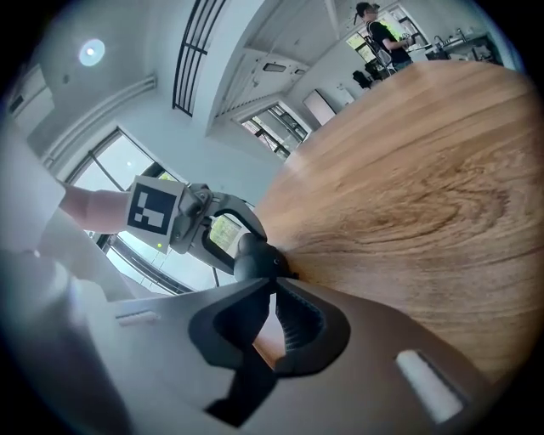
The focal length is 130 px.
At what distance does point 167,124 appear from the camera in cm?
186.9

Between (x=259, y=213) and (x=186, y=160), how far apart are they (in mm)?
2466

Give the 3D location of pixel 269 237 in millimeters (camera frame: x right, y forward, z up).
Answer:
(-8, 327, -54)

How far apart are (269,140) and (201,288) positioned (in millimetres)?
4041

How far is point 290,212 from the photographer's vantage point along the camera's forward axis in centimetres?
31.3

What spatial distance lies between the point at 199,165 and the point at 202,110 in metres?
1.073

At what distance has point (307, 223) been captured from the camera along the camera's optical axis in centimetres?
23.0

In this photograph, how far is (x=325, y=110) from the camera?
355.1 centimetres

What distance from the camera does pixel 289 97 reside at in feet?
12.174

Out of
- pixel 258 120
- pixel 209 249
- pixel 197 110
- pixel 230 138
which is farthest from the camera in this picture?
pixel 258 120

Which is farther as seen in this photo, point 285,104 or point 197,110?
point 285,104

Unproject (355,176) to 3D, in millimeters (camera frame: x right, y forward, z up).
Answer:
(139, 191, 67)

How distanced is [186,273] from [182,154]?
228.7cm

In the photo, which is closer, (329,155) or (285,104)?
(329,155)

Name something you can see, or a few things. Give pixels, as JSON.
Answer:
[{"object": "zip", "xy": [294, 275]}]

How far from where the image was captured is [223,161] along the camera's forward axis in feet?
7.998

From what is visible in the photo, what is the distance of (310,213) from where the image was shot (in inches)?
9.48

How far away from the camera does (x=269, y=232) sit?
0.345 m
